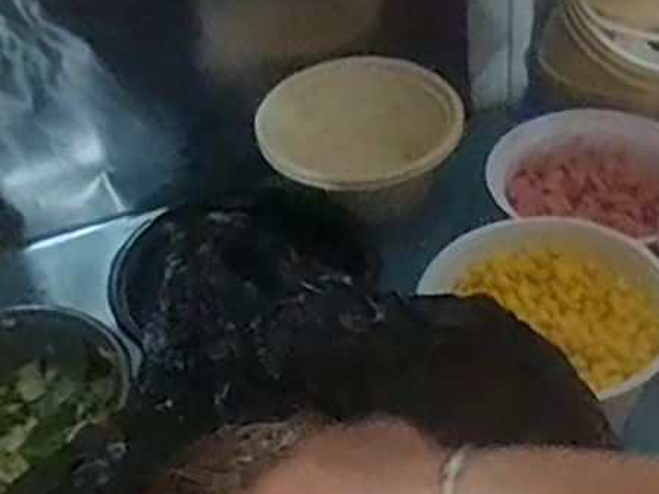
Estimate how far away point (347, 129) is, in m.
0.772
